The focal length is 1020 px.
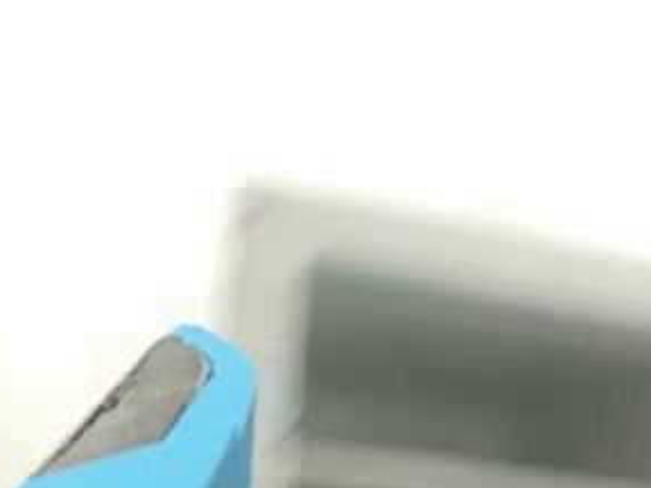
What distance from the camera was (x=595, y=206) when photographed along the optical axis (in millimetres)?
404

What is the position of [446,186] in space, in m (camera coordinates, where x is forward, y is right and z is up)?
(0.397, 0.047, 0.022)

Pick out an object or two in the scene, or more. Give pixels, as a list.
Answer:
- shelf (514, 486)

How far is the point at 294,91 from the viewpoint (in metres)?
0.396

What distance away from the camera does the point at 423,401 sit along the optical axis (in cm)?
37.2

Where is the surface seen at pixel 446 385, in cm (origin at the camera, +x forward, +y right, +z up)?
(36.6, 4.3, -5.0)

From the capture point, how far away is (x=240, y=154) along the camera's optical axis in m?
0.385

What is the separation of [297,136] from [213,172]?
0.036m

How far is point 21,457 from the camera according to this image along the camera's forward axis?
34.2cm

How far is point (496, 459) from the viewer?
0.370 metres

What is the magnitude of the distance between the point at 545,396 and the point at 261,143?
5.53 inches

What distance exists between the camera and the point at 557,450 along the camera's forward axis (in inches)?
14.63

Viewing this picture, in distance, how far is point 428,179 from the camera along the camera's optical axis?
39.6 centimetres
